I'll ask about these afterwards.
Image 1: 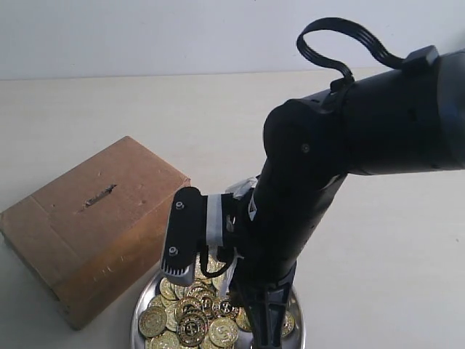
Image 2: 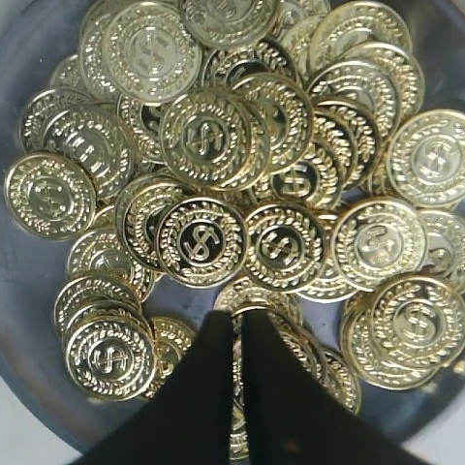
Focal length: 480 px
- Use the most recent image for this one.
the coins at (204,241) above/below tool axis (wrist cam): 8 mm up
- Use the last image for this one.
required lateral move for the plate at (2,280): Left
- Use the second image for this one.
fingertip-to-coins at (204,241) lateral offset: 11 mm to the left
